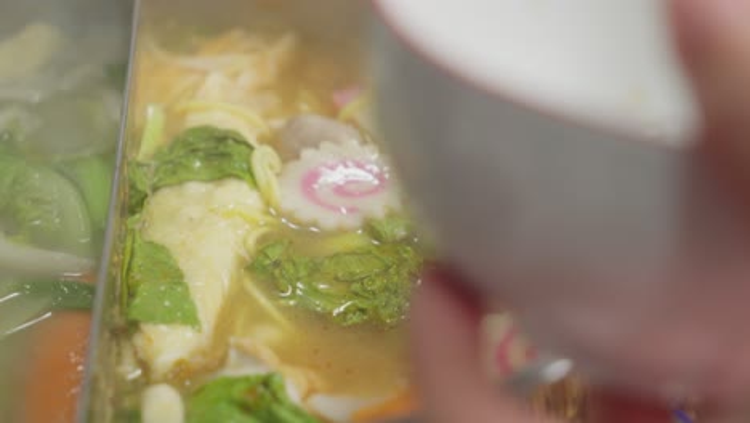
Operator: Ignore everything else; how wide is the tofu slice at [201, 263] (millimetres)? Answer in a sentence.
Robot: In reality, the tofu slice at [201, 263] is 34mm wide.
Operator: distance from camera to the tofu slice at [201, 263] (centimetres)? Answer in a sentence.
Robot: From the viewpoint of this photo, the tofu slice at [201, 263] is 40.7cm away.
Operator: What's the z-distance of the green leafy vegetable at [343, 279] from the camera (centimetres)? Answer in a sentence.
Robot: From the viewpoint of this photo, the green leafy vegetable at [343, 279] is 40.9cm away.
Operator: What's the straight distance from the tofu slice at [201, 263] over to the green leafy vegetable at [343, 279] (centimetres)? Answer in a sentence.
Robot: The actual distance between the tofu slice at [201, 263] and the green leafy vegetable at [343, 279] is close to 4.5cm.
